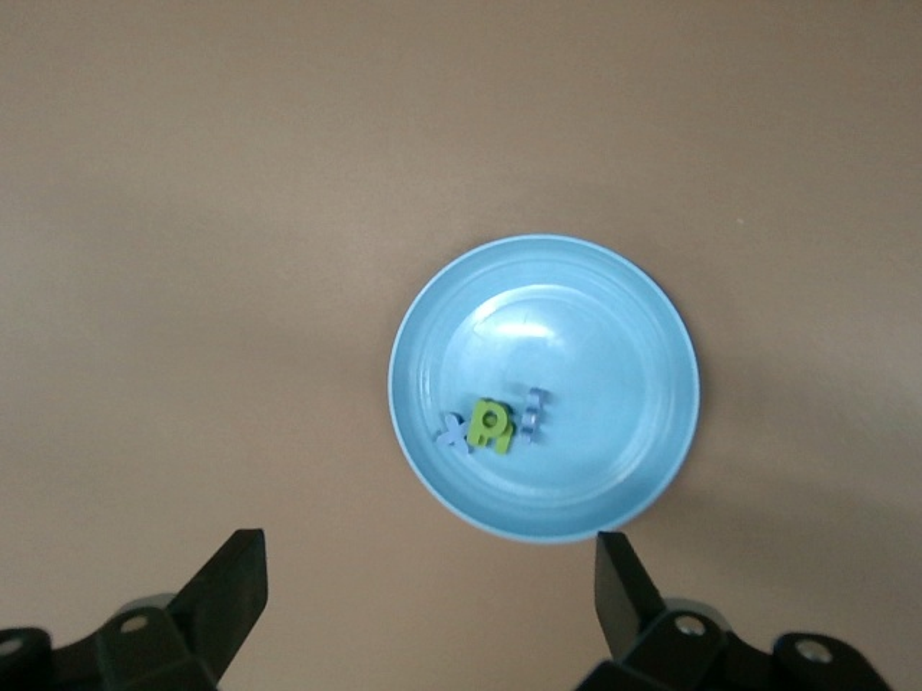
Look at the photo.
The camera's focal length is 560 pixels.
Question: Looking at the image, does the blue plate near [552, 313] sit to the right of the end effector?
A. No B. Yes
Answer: B. Yes

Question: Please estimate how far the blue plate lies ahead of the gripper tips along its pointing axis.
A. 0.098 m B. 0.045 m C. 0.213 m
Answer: C. 0.213 m

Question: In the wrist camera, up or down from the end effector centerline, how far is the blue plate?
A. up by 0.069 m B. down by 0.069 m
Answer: A. up by 0.069 m

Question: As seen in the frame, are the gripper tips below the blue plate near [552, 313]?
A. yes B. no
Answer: A. yes

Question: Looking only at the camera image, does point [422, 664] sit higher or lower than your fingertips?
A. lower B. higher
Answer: A. lower

